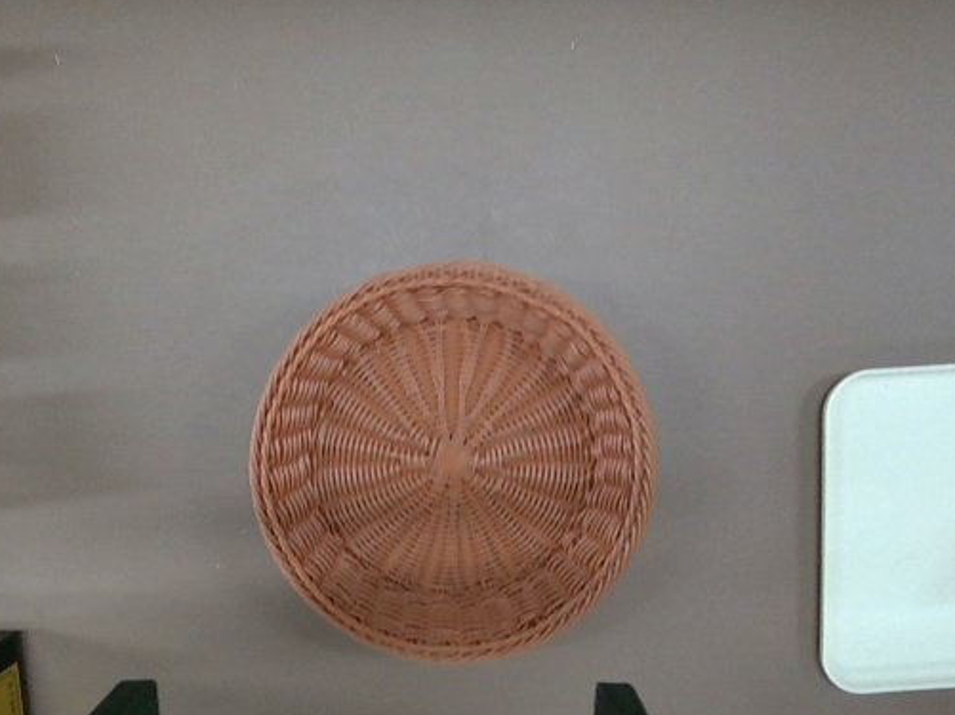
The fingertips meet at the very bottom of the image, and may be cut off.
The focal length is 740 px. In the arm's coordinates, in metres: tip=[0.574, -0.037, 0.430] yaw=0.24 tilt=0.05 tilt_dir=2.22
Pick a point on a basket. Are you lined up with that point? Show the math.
Basket: pixel (450, 460)
Spot straight below the gripper: (430, 460)
Offset right in the image: about 0.016 m
Offset up in the image: about 0.000 m
Image right, in the arm's axes = (cos(yaw), sin(yaw)) = (cos(0.24), sin(0.24)) = (0.971, 0.238)
Image up, in the arm's axes = (-sin(yaw), cos(yaw)) = (-0.238, 0.971)
Move = offset right * image right + offset up * image up = 0.016 * (0.971, 0.238) + 0.000 * (-0.238, 0.971) = (0.016, 0.004) m
New position = tip + move = (0.574, -0.037) + (0.016, 0.004) = (0.590, -0.033) m
Length of the move = sqrt(0.016^2 + 0.004^2) = 0.016 m
Lined up (within 0.02 m)? 0.016 < 0.02, so yes
